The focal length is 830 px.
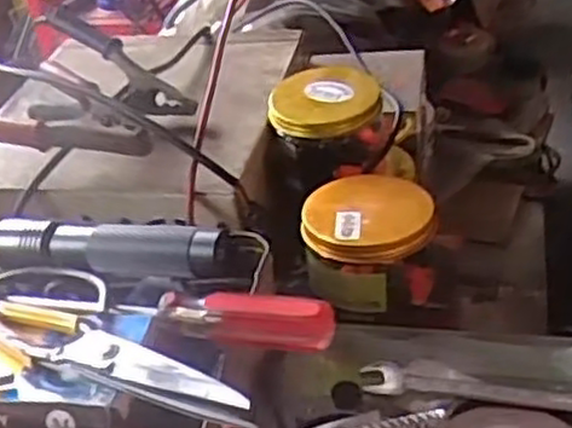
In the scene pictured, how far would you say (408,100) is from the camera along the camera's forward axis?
67.8 cm

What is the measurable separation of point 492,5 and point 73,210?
855 millimetres

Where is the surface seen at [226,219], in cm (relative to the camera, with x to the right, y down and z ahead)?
(-4.0, 0.4, 55.8)

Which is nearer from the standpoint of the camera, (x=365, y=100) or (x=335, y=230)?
(x=335, y=230)

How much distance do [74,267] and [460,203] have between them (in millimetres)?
442

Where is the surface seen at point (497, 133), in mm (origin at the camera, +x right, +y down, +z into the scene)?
(231, -88, 912)

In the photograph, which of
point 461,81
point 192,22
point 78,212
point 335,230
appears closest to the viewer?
point 335,230

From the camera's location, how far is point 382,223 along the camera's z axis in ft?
1.708

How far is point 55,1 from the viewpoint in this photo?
4.336ft

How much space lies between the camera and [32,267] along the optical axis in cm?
49.7

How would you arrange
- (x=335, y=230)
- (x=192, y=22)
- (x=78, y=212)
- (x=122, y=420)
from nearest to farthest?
(x=122, y=420), (x=335, y=230), (x=78, y=212), (x=192, y=22)

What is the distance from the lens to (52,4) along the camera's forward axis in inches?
52.32

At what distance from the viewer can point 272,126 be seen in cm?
61.6

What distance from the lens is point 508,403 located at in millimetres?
460

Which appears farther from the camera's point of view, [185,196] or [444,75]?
[444,75]

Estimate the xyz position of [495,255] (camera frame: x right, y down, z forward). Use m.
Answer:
(0.189, 0.038, 0.758)

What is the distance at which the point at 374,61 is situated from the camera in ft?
2.454

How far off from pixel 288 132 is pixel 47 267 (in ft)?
0.663

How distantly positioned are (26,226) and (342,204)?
202 millimetres

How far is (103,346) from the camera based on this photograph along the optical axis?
1.311 feet

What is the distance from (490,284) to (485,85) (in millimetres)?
388

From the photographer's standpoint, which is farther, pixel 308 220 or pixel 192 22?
pixel 192 22

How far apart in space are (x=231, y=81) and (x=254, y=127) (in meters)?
0.074
